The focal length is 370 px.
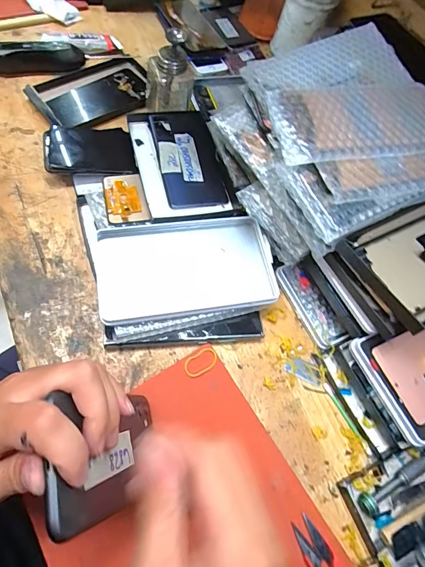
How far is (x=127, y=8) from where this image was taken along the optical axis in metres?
0.577

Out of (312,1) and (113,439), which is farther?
(312,1)

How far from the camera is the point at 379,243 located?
0.355 meters

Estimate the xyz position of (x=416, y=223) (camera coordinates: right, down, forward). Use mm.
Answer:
(200, -63, 376)

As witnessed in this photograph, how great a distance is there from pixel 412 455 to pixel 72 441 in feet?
1.062

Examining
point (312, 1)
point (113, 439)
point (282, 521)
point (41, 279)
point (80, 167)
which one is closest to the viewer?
point (113, 439)

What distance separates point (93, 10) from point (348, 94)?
494 millimetres

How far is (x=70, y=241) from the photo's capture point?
40.4 cm

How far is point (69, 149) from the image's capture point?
1.378ft

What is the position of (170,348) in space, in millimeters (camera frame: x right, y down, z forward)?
(-45, 64, 380)

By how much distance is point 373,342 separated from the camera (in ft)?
1.235

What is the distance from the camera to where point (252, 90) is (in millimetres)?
349

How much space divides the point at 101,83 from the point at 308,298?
42.6cm

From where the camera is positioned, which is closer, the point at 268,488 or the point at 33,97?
the point at 268,488

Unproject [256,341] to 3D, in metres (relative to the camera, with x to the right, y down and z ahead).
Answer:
(0.045, 0.058, 0.402)

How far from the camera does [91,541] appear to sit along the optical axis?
303 millimetres

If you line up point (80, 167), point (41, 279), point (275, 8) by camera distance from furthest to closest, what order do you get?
point (275, 8), point (80, 167), point (41, 279)

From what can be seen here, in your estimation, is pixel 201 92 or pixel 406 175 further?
pixel 201 92

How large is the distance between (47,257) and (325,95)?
0.330 m

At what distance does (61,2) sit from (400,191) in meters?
0.609

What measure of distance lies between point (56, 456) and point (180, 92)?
43.0 centimetres

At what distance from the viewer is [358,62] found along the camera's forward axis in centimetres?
36.7

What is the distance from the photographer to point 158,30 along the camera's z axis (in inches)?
24.02
